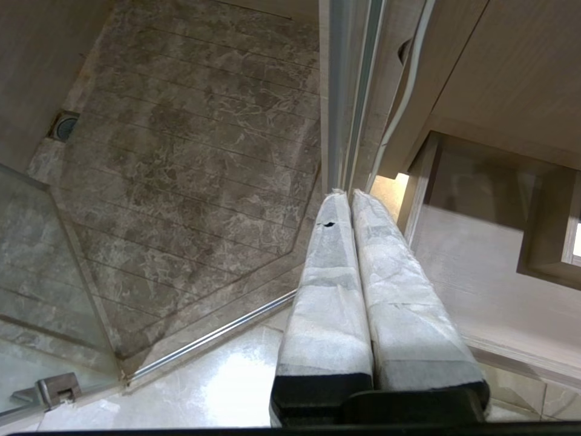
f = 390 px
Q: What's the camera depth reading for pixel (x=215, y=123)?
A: About 112.4 cm
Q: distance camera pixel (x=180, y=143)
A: About 111.1 cm
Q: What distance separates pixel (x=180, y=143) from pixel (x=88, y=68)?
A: About 37.7 cm
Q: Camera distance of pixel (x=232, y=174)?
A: About 108.3 cm
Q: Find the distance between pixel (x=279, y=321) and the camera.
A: About 100.2 cm
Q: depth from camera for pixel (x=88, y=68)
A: About 118.8 cm
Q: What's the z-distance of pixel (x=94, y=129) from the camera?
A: About 113.2 cm
